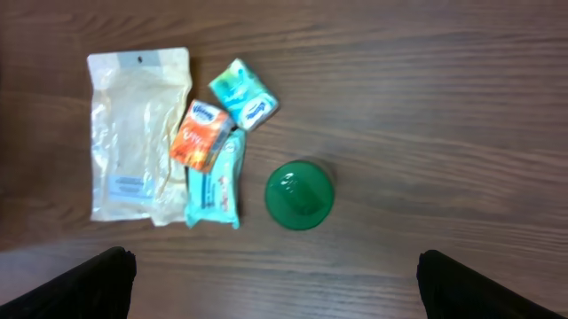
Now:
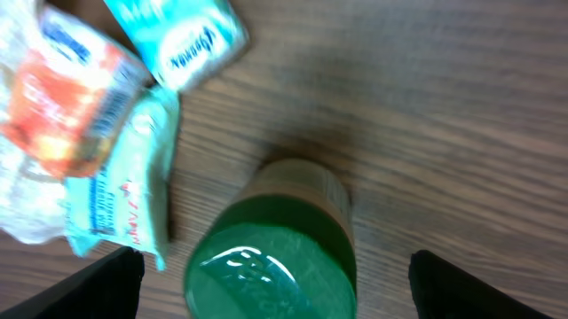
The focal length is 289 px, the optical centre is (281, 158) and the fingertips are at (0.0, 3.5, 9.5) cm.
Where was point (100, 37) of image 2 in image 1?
[217, 109]
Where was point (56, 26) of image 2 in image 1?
[198, 106]
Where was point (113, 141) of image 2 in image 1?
[216, 156]
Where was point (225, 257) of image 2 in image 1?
[280, 180]
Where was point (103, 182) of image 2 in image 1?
[210, 178]
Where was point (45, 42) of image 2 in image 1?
[194, 113]
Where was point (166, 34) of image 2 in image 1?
[245, 105]
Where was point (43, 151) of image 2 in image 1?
[192, 158]
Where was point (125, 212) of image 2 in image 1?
[221, 193]
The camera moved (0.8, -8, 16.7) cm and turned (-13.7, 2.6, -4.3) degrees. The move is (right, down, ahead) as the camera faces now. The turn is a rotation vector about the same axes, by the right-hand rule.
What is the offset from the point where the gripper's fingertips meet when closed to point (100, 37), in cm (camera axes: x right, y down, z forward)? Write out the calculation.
Same point in image 1: (217, 109)
Lens distortion: small
Without the rotation = (217, 109) rotated by (13.7, -2.6, 4.3) degrees = (205, 27)
Shift in x = 205 - 100 = 105 px
Pixels from centre = 205 - 281 = -76 px
Depth = (focal length × move right - pixels from centre × move ahead) / shift = (289 × 0.8 - (-76) × 16.7) / 105 = (231.2 - (-1269.2)) / 105 = 1500.4 / 105 = 14.3 cm
Right of the camera ≈ -9.1 cm
Down from the camera ≈ -6.1 cm
Offset = (right, down, depth) - fingertips = (-9.1, -6.1, 14.3) - (0.0, 3.5, 9.5) = (-9.1, -9.6, 4.8) cm
If I closed now, would that point be between the fingertips? no
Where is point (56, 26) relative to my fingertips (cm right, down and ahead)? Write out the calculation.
Same point in image 1: (198, 106)
Lens distortion: small
Without the rotation = (198, 106) rotated by (13.7, -2.6, 4.3) degrees = (184, 21)
Shift in x = 184 - 56 = 128 px
Pixels from centre = 184 - 281 = -97 px
Depth = (focal length × move right - pixels from centre × move ahead) / shift = (289 × 0.8 - (-97) × 16.7) / 128 = (231.2 - (-1619.9)) / 128 = 1851.1 / 128 = 14.5 cm
Right of the camera = (x - centre x) × depth / focal length = (56 - 281) × 14.5 / 289 = -11.3 cm
Down from the camera = (y - centre y) × depth / focal length = (26 - 158) × 14.5 / 289 = -6.6 cm
Offset = (right, down, depth) - fingertips = (-11.3, -6.6, 14.5) - (0.0, 3.5, 9.5) = (-11.3, -10.1, 5.0) cm
If I closed now, would that point be between the fingertips? no
